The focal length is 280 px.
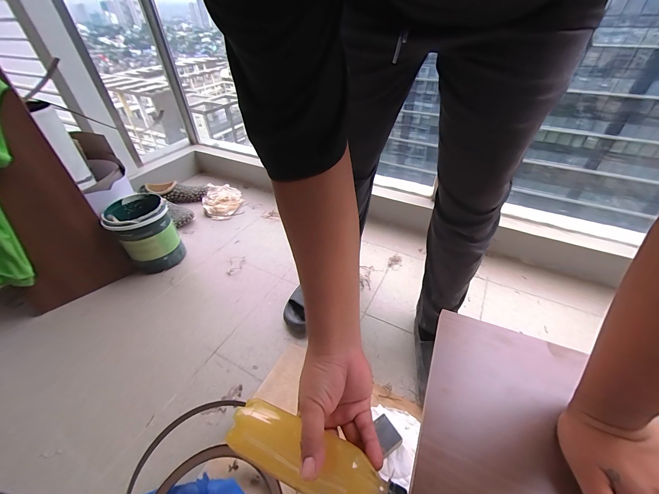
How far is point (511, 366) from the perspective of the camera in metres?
0.347

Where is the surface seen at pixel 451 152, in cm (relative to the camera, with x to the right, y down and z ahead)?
(21.0, -16.4, 48.4)

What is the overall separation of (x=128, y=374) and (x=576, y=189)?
132.5cm

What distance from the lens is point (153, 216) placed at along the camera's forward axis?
0.845m

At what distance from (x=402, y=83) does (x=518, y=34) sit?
180mm

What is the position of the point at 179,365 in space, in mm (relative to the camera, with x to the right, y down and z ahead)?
(-382, 302, 708)

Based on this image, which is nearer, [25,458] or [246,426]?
[246,426]

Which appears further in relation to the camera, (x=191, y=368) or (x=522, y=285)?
(x=522, y=285)

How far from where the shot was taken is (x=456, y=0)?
26.9cm

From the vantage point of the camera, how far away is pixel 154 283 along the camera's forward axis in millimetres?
908

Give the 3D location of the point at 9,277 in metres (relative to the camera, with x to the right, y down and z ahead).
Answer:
(-0.868, 0.083, 0.757)

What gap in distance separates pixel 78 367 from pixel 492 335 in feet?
3.115

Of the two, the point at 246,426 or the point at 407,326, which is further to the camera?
the point at 407,326

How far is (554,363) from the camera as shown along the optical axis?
13.84 inches

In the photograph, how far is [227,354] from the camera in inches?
28.89

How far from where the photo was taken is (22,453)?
0.572 metres

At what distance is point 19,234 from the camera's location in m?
0.709

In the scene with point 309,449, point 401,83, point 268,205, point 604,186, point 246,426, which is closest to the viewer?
point 309,449

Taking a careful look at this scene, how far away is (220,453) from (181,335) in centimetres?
35.7

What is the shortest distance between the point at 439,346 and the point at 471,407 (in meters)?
0.077

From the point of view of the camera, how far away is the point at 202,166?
1.346m

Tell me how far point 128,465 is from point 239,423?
473 mm

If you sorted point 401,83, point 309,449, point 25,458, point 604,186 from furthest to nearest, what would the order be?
point 604,186 → point 25,458 → point 401,83 → point 309,449
